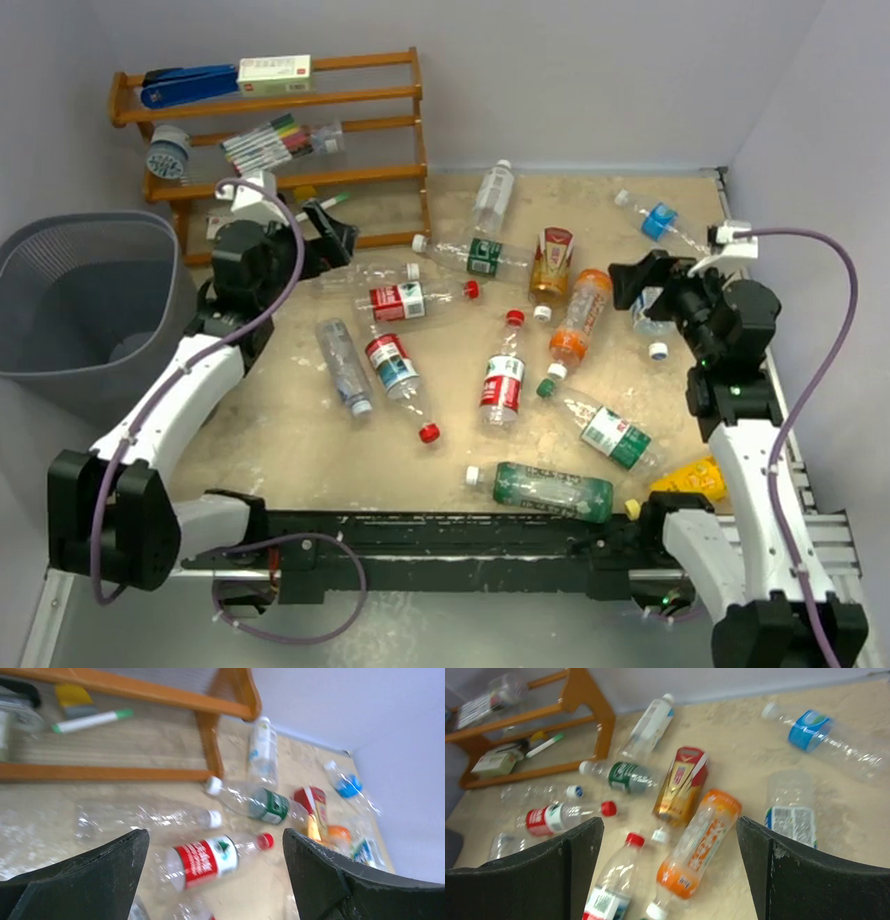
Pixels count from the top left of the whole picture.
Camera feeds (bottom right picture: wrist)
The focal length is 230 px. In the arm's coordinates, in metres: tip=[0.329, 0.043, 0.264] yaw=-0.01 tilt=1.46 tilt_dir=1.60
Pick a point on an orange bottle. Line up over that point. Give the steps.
Orange bottle: at (702, 844)
Going straight down, the gripper lands at: (723, 889)
Gap right in the image: about -0.017 m
Gap up in the image: about 0.054 m
Image right, in the arm's axes = (cos(yaw), sin(yaw)) = (cos(-0.01), sin(-0.01)) = (1.000, -0.010)
Image up, in the arm's axes = (-sin(yaw), cos(yaw)) = (0.010, 1.000)
Move = gap right * image right + gap up * image up = -0.017 * (1.000, -0.010) + 0.054 * (0.010, 1.000) = (-0.016, 0.054) m
New position = tip + move = (0.329, 0.043) + (-0.016, 0.054) = (0.313, 0.097) m
Distance to move = sqrt((-0.016)^2 + 0.054^2) = 0.056 m
Already lined up (within 0.02 m)? 0.056 >= 0.02, so no
